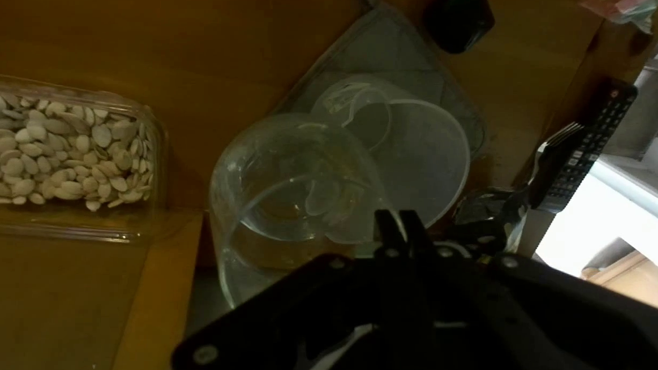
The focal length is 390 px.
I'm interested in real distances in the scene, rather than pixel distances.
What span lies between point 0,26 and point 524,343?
0.43 m

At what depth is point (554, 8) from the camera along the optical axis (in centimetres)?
39.7

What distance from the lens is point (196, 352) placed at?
8.5cm

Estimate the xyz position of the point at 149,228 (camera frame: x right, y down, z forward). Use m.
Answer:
(-0.187, 0.046, 0.408)

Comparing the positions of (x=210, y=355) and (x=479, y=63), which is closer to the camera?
(x=210, y=355)

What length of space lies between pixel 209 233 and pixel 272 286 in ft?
1.26

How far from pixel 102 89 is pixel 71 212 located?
0.13 metres

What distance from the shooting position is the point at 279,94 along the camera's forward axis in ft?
1.30

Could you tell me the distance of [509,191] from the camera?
18.12 inches

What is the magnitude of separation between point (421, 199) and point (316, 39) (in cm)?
18.1

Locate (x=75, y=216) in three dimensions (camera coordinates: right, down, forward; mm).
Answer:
(-250, 32, 388)

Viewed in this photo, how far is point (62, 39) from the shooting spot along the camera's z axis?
34.1cm

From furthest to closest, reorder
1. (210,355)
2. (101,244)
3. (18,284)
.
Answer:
(101,244) → (18,284) → (210,355)

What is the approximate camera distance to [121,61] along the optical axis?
35.8 cm

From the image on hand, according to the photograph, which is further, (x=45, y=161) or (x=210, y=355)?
(x=45, y=161)

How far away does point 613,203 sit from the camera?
1.22 m

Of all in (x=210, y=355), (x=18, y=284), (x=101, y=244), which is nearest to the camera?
(x=210, y=355)

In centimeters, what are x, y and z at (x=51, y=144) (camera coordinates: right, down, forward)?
(-24.6, -3.6, 34.8)

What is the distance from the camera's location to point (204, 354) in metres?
0.09

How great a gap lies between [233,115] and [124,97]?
0.332ft

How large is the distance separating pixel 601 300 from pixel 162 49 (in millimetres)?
372

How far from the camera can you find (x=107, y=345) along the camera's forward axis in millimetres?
299
